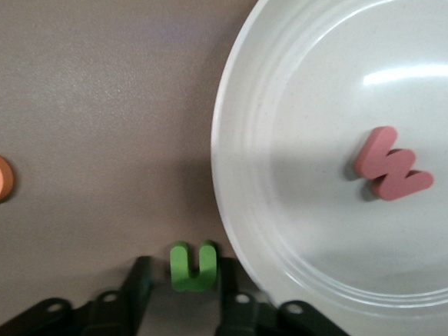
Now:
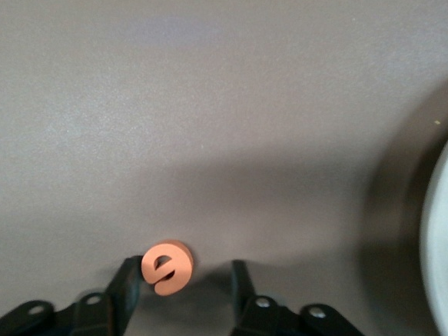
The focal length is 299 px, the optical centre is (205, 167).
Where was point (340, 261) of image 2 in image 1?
[167, 157]
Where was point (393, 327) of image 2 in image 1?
[216, 227]
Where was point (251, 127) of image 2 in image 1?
[83, 9]
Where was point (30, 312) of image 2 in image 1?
on the gripper
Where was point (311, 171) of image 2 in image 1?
[142, 60]
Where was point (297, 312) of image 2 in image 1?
on the gripper
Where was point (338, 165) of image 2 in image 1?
[169, 56]
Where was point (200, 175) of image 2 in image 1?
[29, 58]
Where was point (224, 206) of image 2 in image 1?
[53, 92]
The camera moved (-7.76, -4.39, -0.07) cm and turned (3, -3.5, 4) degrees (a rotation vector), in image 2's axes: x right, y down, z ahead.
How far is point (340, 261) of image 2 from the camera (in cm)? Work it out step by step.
Same point in image 1: (167, 157)
Lens distortion: small
Without the rotation = (167, 157) rotated by (-3, 3.5, -4) degrees = (185, 175)
Parallax in x = 185 - 340 = -155 px
Pixels from centre = 185 - 205 = -20 px
Depth = (focal length * move right - pixels from centre * move ahead) / parallax = (299 * (-7.76) - (-20) * (-0.07)) / (-155) = (-2320.24 - 1.4) / (-155) = -2321.64 / (-155) = 15.0 cm
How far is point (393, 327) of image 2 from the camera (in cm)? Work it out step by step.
Same point in image 1: (216, 227)
Lens distortion: small
Without the rotation = (216, 227) rotated by (-3, 3.5, -4) degrees = (239, 242)
Parallax in x = 239 - 393 = -154 px
Pixels from centre = 239 - 205 = 34 px
Depth = (focal length * move right - pixels from centre * move ahead) / parallax = (299 * (-7.76) - 34 * (-0.07)) / (-154) = (-2320.24 - (-2.38)) / (-154) = -2317.86 / (-154) = 15.1 cm
